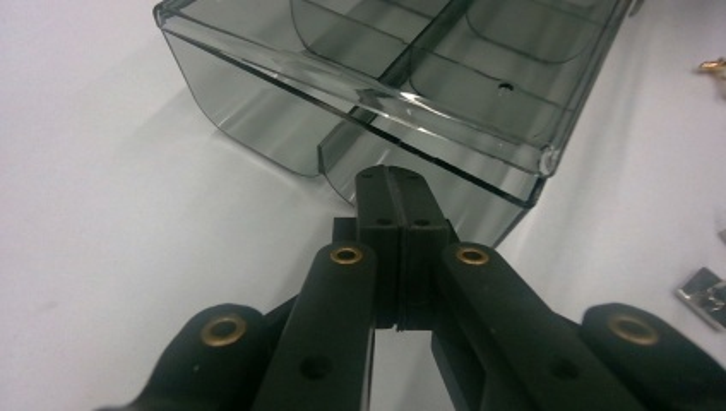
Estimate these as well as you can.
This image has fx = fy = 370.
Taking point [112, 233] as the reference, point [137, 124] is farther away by twenty-seven millimetres.
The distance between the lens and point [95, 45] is one hundred eighty millimetres.
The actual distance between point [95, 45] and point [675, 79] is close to two hundred eighty-five millimetres.
